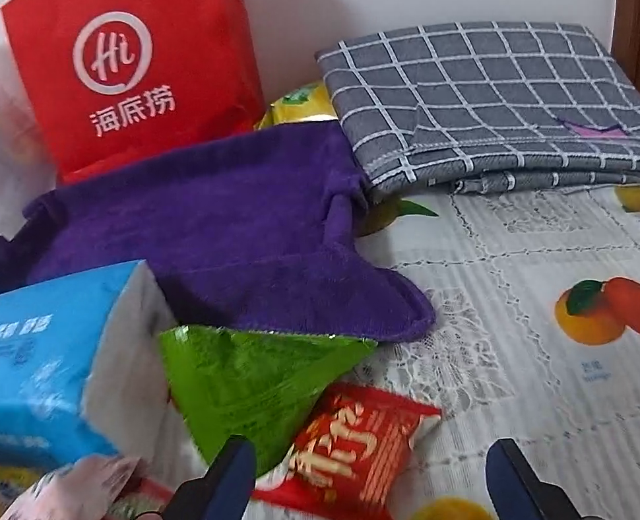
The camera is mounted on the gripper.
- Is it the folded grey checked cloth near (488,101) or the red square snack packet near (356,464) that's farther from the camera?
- the folded grey checked cloth
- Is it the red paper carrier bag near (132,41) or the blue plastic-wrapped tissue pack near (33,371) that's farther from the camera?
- the red paper carrier bag
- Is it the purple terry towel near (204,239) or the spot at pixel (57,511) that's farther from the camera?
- the purple terry towel near (204,239)
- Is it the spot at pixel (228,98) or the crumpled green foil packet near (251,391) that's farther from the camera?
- the spot at pixel (228,98)
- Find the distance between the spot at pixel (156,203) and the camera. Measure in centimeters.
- 36.1 cm
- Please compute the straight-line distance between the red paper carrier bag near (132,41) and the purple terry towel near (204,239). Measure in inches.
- 8.3 in
